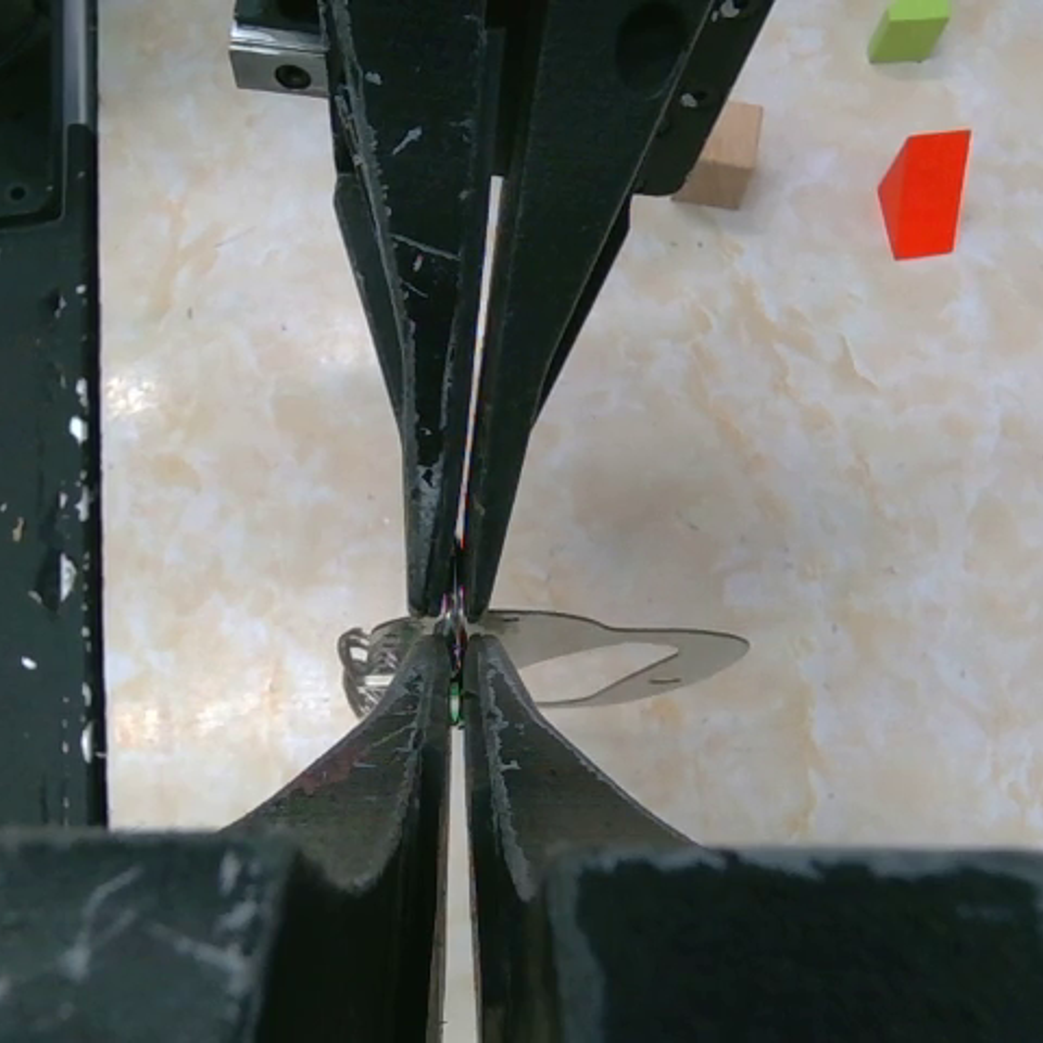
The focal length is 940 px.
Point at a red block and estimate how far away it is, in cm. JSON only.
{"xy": [918, 194], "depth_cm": 37.6}
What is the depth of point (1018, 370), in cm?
37.6
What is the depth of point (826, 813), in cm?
33.7
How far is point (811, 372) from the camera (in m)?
0.379
